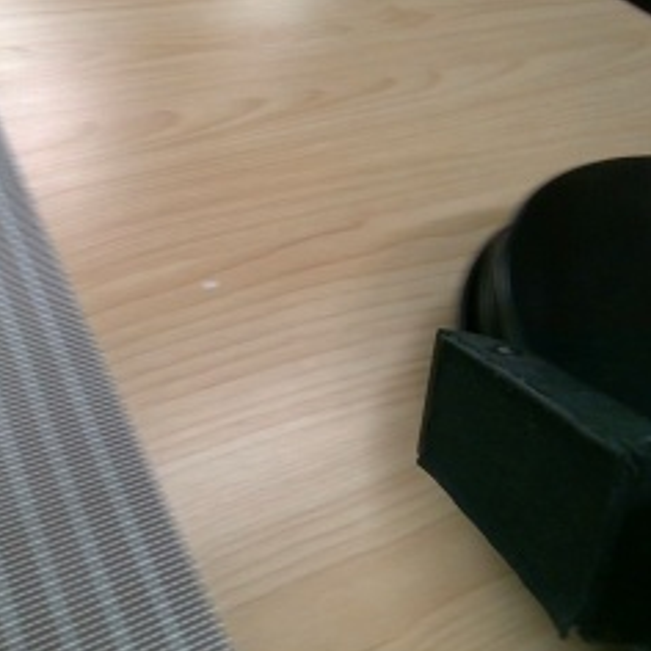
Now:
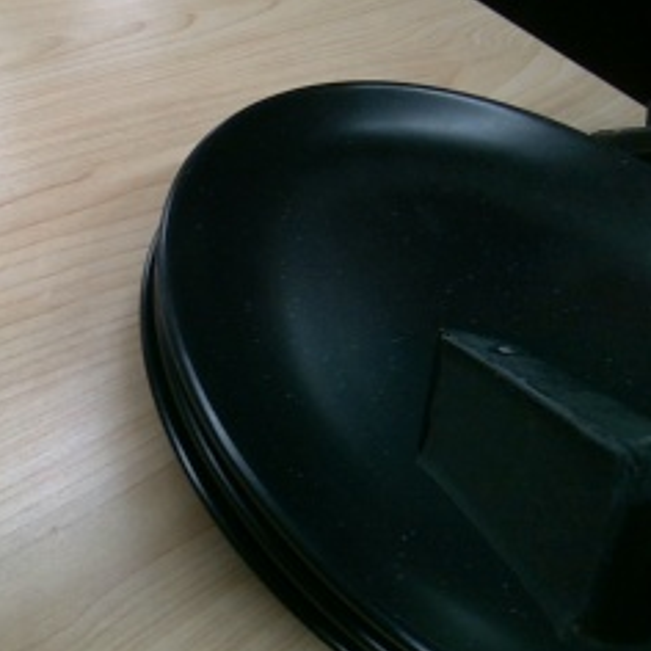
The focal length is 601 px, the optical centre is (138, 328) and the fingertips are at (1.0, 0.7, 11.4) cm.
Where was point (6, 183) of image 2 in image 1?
[288, 225]
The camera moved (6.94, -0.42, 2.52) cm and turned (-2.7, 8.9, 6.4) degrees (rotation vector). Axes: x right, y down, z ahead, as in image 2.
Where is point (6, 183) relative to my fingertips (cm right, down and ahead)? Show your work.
Same point in image 1: (288, 225)
Lens distortion: small
With the camera's turn undone = (288, 225) rotated by (2.7, -8.9, -6.4) degrees = (179, 188)
Parallax in x = 179 − 6 = 173 px
Pixels from centre = 179 − 138 = 41 px
Depth = (focal length × move right − pixels from centre × move ahead) / parallax = (601 × 6.94 − 41 × 2.52) / 173 = (4170.94 − 103.32) / 173 = 4067.62 / 173 = 23.5 cm
Right of the camera = (x − centre x) × depth / focal length = (6 − 138) × 23.5 / 601 = -5.2 cm
Down from the camera = (y − centre y) × depth / focal length = (183 − 328) × 23.5 / 601 = -5.7 cm
From the fingertips = (right, down, depth) − fingertips = (-5.2, -5.7, 23.5) − (1.0, 0.7, 11.4) = (-6.2, -6.4, 12.1) cm
Between the fingers? no
